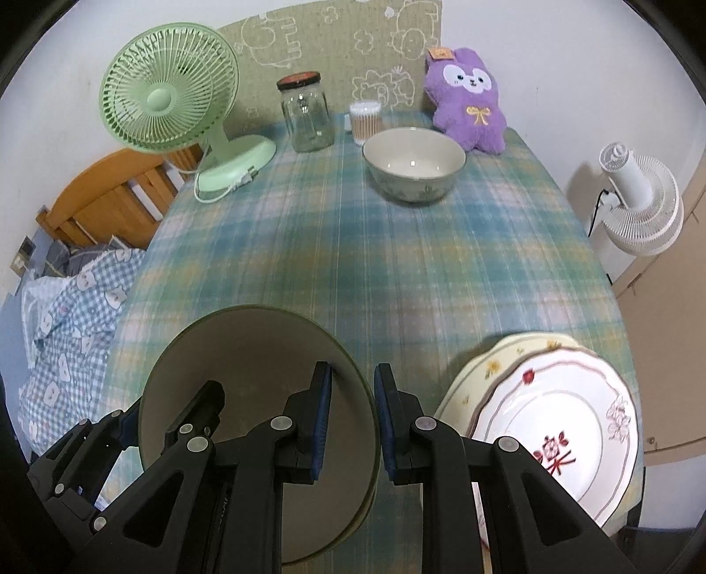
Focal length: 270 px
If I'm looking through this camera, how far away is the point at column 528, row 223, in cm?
29.7cm.
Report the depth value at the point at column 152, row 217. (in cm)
68.1cm.
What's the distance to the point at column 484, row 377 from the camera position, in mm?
181mm.
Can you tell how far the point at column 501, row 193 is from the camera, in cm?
32.8cm.
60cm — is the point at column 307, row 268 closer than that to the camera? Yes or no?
Yes.
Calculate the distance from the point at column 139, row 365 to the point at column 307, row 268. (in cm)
25.3cm.
